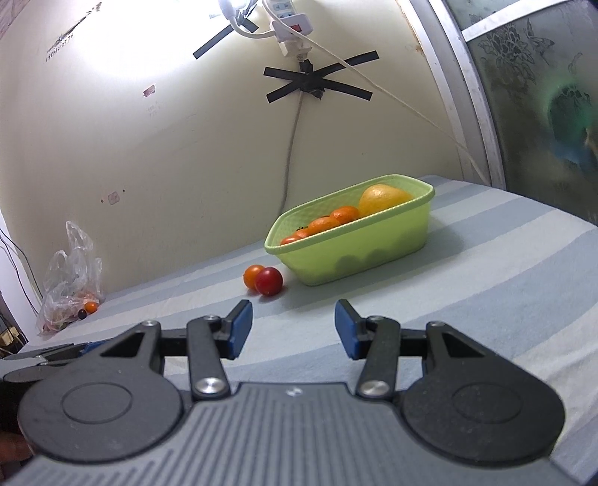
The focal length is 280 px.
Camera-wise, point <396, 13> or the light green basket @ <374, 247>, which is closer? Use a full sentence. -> Comparing how far point <396, 13> and the light green basket @ <374, 247> are from the camera, the nearer is the light green basket @ <374, 247>.
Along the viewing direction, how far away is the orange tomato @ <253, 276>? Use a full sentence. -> The photo places the orange tomato @ <253, 276> at a depth of 277 millimeters.
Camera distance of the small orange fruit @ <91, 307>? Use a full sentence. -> The small orange fruit @ <91, 307> is at a depth of 476 millimeters.
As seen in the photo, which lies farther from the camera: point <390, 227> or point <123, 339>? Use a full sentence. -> Ranking point <390, 227> and point <123, 339> by depth, the farther comes out as point <390, 227>.
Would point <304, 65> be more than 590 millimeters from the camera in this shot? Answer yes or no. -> no
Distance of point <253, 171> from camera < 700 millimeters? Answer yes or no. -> yes
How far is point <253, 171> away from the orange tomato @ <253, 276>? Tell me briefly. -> Point <253, 171> and the orange tomato @ <253, 276> are 256 millimeters apart.
